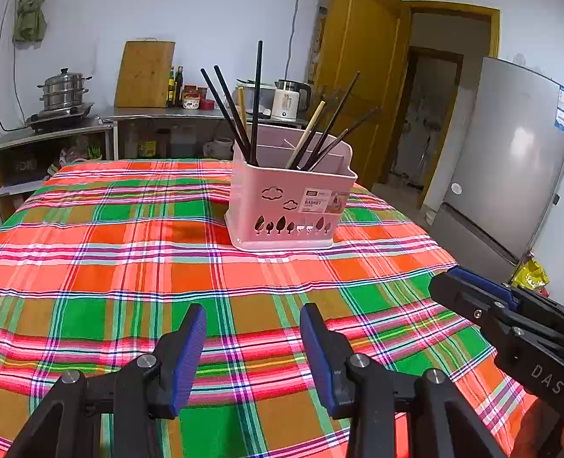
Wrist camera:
depth reading for point (428, 197) = 2852 mm.
deeper object, the pink basket located at (286, 203) vs point (286, 56) = Point (286, 56).
Euclidean the plaid cloth located at (86, 267)–the pink basket located at (286, 203) = 242 mm.
point (37, 152) rearward offset from the plaid cloth located at (86, 267) = 664 mm.
camera depth of point (433, 197) = 2771 mm.
3D distance between point (117, 51) and point (428, 187) = 3287 mm.
